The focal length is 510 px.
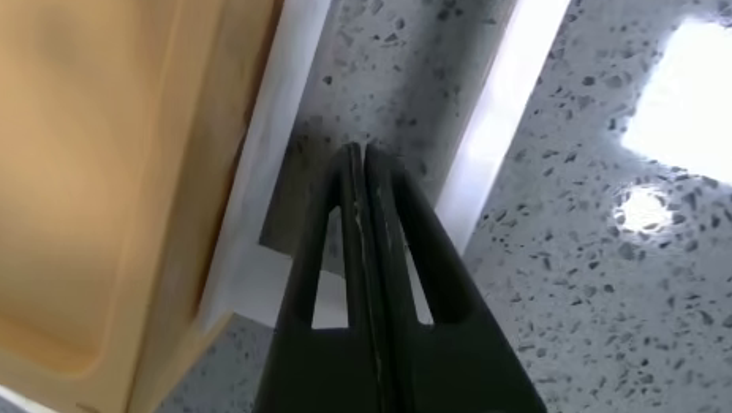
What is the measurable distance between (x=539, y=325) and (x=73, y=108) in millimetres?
147

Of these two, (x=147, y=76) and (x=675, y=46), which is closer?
(x=147, y=76)

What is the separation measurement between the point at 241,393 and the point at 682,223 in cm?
15.8

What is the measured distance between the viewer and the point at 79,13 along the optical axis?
90 mm

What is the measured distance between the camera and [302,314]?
8.3cm

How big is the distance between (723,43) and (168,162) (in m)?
0.15

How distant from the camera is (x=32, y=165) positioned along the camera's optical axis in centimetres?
9.7

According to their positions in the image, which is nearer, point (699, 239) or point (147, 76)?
point (147, 76)

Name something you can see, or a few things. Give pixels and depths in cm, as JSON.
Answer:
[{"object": "drawer", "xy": [45, 140], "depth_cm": 9.5}, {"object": "handle", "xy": [528, 64], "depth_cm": 11.2}]

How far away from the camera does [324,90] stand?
0.16m

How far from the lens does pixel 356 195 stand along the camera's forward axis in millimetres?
110

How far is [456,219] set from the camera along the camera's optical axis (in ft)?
0.42

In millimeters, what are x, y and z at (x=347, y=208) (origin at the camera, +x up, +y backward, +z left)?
(0, -107, 4)

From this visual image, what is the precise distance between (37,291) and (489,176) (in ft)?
0.34

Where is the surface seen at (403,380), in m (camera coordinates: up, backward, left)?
(-0.025, -0.074, -0.005)

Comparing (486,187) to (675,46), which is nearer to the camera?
(486,187)

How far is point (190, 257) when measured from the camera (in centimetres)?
10.8

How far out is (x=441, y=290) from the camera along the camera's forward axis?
0.303 feet
